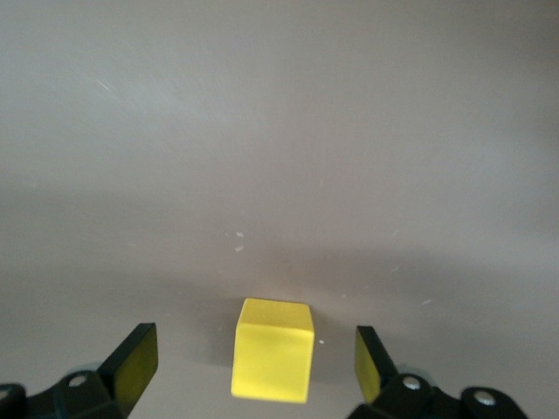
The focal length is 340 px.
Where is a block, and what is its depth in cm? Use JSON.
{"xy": [274, 335], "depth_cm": 20.6}
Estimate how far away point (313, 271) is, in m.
0.252
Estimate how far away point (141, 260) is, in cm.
25.5
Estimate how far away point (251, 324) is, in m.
0.207
